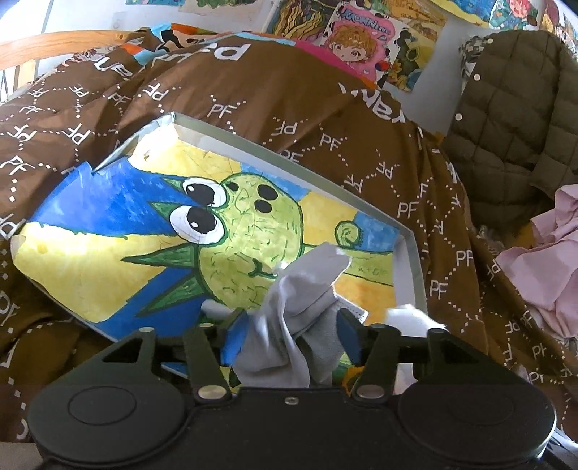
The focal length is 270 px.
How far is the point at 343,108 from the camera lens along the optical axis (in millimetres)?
391

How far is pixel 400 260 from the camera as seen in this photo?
326 millimetres

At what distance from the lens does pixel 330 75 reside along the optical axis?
41.1cm

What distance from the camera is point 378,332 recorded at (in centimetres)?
9.4

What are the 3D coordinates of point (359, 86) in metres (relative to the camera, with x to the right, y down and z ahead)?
(0.127, -0.306, 0.429)

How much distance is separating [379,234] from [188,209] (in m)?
0.233

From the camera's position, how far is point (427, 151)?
1.465 feet

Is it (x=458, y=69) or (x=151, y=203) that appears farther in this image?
(x=458, y=69)

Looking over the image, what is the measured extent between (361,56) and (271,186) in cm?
69.8

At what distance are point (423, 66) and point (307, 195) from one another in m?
0.795

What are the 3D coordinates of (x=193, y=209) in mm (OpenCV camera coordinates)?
(-97, -39, 251)

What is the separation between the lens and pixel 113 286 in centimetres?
17.2

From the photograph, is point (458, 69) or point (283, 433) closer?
point (283, 433)

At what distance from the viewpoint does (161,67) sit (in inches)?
12.31

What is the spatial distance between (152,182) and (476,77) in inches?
30.56

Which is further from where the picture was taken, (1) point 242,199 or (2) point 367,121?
(2) point 367,121

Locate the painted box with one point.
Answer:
[412,253]

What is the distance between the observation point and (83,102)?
25.2 centimetres
